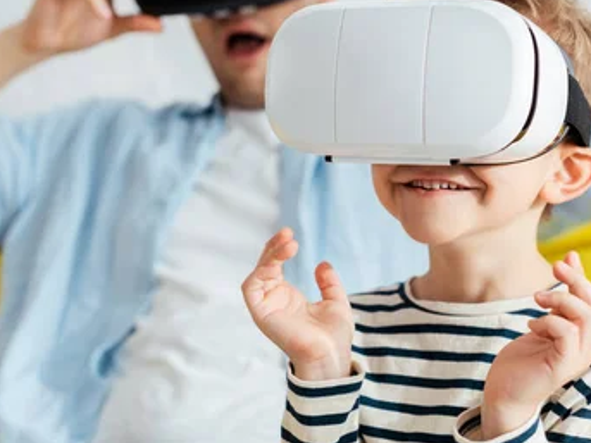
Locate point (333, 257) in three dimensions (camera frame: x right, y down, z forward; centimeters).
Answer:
(5, 4, 135)

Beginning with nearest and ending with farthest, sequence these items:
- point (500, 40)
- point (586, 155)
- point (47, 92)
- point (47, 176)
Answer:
point (500, 40), point (586, 155), point (47, 176), point (47, 92)

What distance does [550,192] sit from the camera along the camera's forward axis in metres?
0.82

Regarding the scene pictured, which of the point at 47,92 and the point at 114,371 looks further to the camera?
the point at 47,92

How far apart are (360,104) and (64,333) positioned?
0.83 meters

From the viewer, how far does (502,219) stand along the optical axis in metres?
0.79

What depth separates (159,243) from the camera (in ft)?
4.60

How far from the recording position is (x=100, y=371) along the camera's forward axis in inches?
53.7

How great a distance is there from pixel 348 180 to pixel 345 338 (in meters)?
0.62

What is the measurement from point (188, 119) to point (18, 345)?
0.39 meters

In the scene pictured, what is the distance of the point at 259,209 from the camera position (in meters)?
1.41

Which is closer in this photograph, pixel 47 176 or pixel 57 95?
pixel 47 176

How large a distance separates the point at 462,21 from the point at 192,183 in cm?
83

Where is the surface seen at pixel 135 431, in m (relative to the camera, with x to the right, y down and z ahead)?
(-0.18, 0.23, 1.25)

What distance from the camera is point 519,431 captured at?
0.71 m

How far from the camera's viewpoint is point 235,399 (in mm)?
1255

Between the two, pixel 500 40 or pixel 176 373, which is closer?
pixel 500 40

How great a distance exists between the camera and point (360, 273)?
4.36ft

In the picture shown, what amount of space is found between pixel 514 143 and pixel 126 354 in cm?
79

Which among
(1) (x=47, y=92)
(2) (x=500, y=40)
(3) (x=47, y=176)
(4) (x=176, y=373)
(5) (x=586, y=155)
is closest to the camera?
(2) (x=500, y=40)

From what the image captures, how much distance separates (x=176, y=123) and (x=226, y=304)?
0.31 metres

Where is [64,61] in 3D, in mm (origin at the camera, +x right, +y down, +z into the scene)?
(-387, -268, 1892)

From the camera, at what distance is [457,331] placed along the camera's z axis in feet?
2.74
